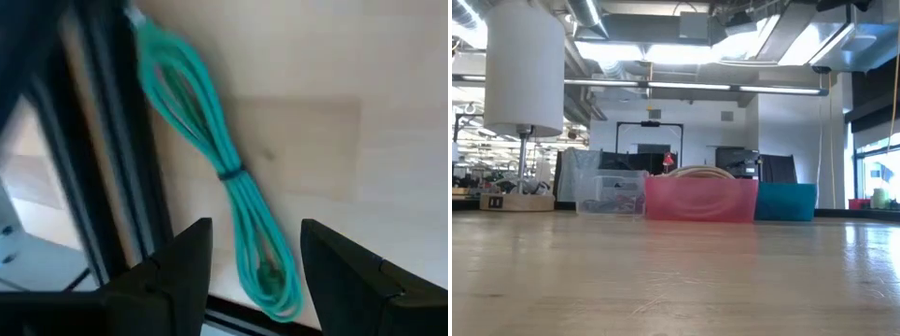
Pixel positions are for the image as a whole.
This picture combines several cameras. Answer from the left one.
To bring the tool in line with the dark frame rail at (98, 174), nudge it left.
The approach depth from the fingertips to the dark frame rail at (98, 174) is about 4 inches.
